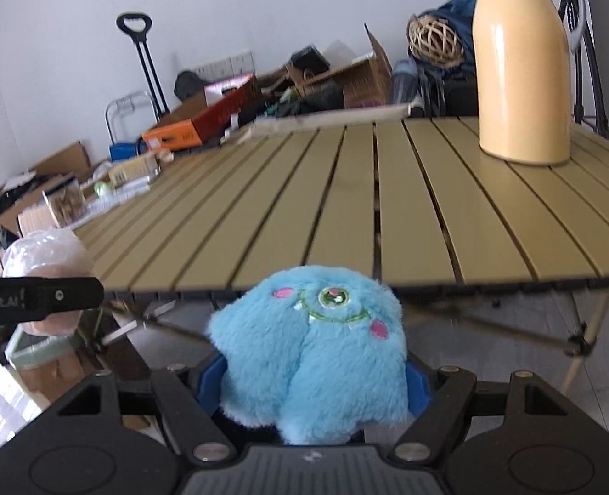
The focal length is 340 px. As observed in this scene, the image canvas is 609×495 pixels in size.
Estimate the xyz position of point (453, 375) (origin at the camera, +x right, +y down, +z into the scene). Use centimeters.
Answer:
(4.3, 3.7, 8.7)

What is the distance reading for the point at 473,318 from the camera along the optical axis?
0.335 metres

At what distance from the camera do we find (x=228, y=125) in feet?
3.005

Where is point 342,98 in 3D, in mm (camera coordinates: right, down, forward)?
(89, -358, 761)

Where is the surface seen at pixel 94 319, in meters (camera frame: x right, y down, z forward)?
(-0.420, 0.136, 0.577)

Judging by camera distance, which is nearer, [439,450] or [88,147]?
[439,450]

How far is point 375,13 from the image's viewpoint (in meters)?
1.000

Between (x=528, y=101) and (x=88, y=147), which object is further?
(x=88, y=147)

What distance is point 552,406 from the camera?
62 mm

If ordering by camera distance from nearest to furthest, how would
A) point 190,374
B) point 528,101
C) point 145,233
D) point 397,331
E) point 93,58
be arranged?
point 190,374
point 397,331
point 528,101
point 145,233
point 93,58

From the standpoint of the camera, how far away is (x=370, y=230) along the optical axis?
0.306m

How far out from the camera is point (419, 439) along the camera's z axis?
0.187 ft

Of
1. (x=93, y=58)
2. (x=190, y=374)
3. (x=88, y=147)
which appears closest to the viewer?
(x=190, y=374)

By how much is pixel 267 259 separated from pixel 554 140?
39.5 cm

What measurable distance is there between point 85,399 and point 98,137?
5.818ft

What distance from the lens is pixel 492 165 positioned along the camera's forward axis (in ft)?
1.278

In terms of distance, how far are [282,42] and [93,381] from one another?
1326mm

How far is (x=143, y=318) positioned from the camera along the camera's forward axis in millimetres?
446

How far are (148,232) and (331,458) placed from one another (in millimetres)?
437

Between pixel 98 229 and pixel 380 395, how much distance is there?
1.824ft

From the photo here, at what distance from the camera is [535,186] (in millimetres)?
322

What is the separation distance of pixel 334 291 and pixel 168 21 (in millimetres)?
1482

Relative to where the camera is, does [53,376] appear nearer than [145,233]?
No
